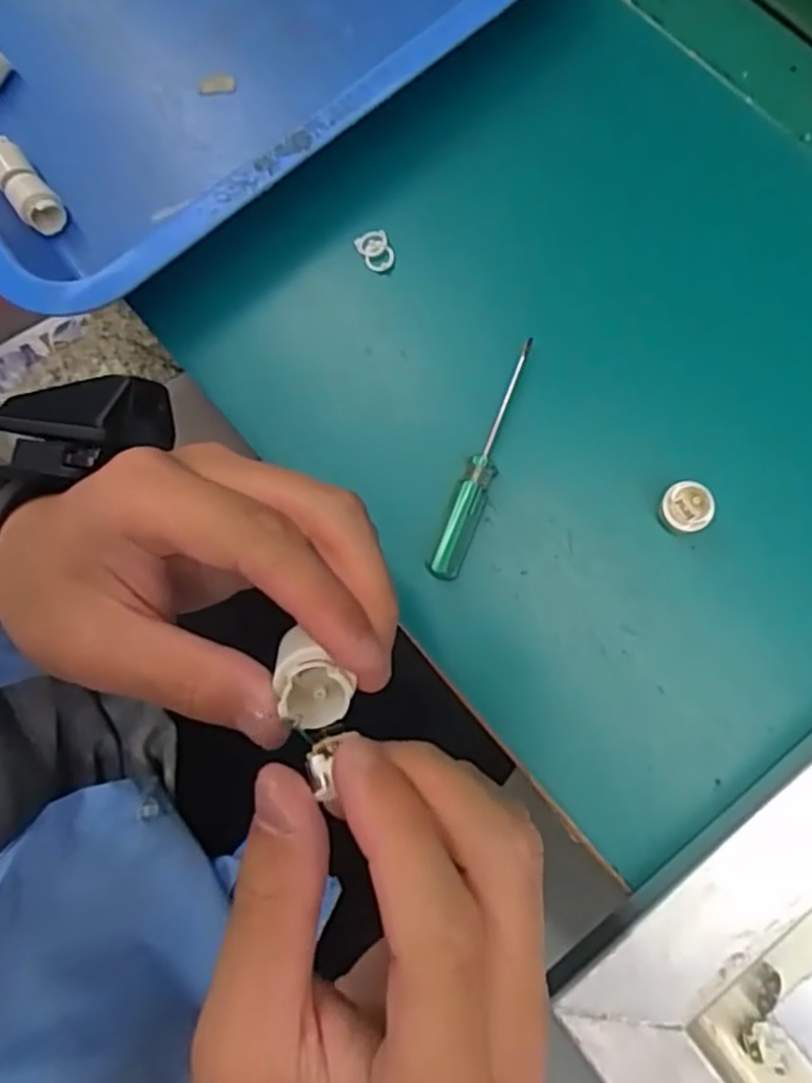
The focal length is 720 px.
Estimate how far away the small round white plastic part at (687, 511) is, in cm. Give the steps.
Endpoints: (658, 508), (716, 508)
Physical size ≈ 2.5 cm
Apparent size = 716 - 658 = 58 px
Distance = focal length × physical size / apparent size = 720 × 2.5 / 58 = 31.0 cm
